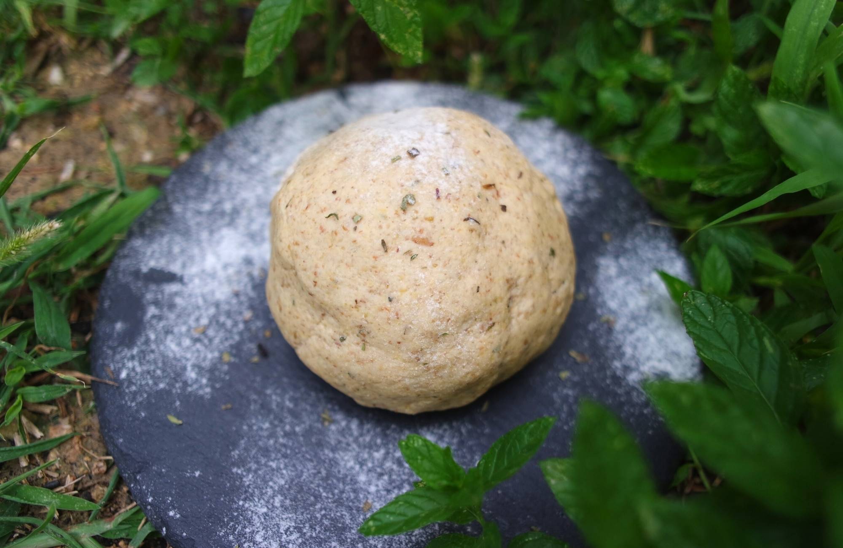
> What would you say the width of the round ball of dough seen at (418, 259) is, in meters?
0.134 m
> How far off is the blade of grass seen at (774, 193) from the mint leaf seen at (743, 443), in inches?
6.2 in
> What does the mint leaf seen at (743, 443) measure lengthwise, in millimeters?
61 mm
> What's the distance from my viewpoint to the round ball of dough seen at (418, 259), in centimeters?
34.6 cm
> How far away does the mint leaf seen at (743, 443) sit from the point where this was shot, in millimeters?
247 mm
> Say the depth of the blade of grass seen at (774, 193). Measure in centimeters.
36.5 cm
